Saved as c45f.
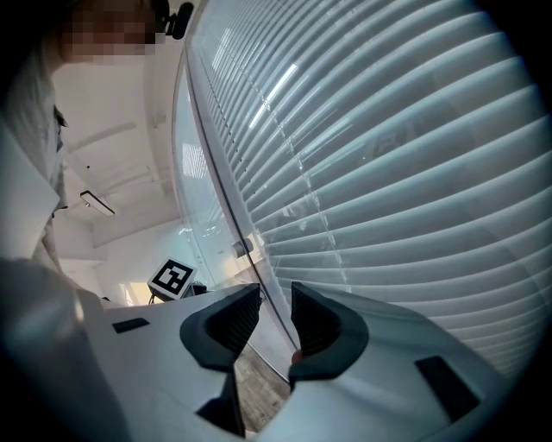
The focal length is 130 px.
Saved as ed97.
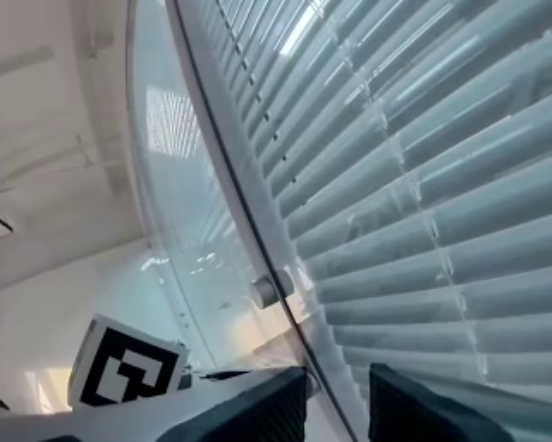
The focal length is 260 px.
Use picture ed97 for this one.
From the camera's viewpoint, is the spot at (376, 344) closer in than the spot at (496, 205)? no
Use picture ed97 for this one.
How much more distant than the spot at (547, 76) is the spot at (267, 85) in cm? 16.6
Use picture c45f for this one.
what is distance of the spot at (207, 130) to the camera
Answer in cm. 26.3
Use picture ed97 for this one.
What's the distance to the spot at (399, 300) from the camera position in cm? 15.7
